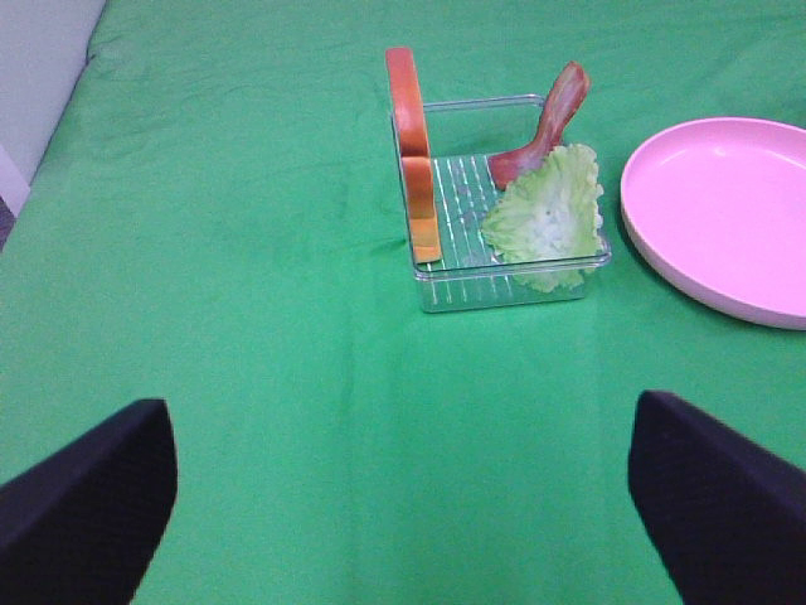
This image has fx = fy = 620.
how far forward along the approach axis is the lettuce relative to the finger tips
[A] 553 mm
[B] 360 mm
[B] 360 mm
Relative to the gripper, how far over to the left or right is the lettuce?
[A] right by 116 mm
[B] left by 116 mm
[A] right by 116 mm
